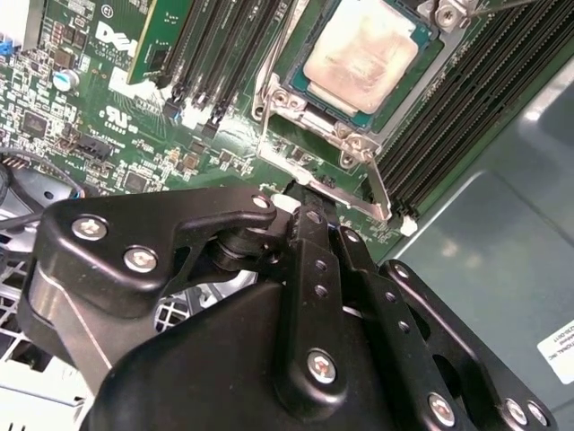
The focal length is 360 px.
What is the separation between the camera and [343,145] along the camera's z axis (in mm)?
191

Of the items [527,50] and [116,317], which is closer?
[116,317]

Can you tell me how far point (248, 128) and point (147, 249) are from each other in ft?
0.428

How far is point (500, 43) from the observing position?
0.167 meters

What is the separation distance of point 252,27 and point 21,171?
0.170m

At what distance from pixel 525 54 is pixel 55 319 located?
0.214 metres

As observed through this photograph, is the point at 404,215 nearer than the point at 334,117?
No

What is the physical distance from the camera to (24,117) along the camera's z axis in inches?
7.35

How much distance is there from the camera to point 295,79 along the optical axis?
17.2cm

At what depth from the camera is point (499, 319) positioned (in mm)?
151

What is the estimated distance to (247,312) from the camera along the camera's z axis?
0.243ft

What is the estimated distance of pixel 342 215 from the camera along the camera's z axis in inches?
8.74

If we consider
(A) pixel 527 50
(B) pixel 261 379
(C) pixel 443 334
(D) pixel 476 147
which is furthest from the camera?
(D) pixel 476 147

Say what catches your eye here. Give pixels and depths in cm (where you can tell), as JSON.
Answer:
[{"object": "cpu cover", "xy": [276, 95], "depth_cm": 17.5}, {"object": "silver locking lever", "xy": [346, 197]}]

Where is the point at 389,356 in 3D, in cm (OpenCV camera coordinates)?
(2.2, 3.0, 7.5)

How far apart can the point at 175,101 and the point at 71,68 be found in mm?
57

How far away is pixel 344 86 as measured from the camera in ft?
0.562

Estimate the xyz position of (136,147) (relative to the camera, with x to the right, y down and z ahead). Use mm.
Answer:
(-83, -37, 197)
